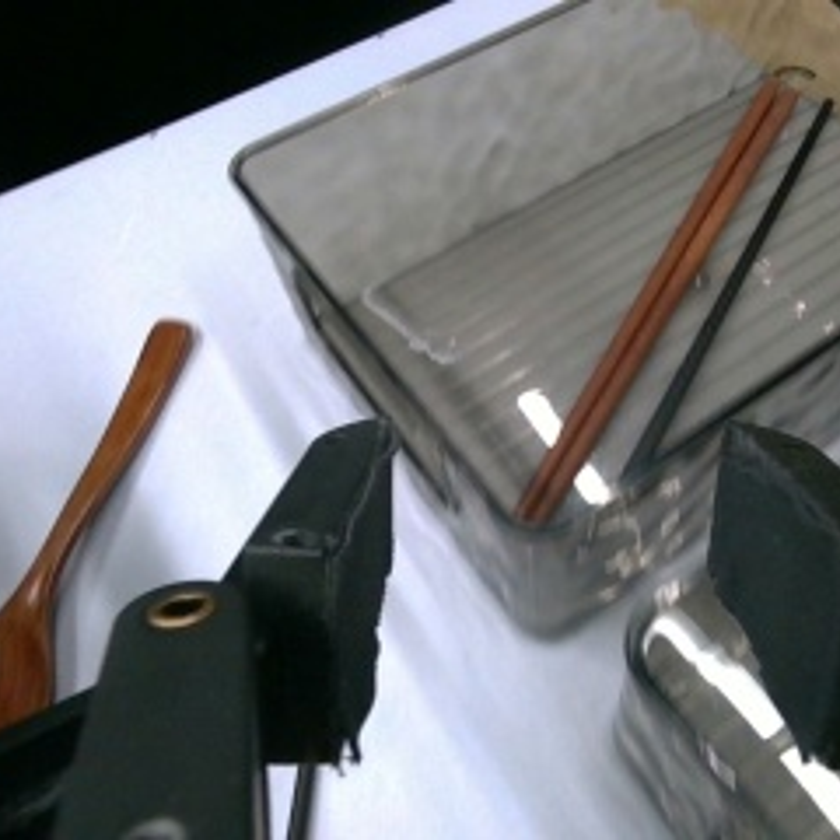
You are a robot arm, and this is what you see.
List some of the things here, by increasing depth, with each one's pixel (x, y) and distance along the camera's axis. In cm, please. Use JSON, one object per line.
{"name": "black chopstick", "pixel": [645, 449], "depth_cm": 24.3}
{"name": "brown chopstick", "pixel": [610, 379], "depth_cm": 25.7}

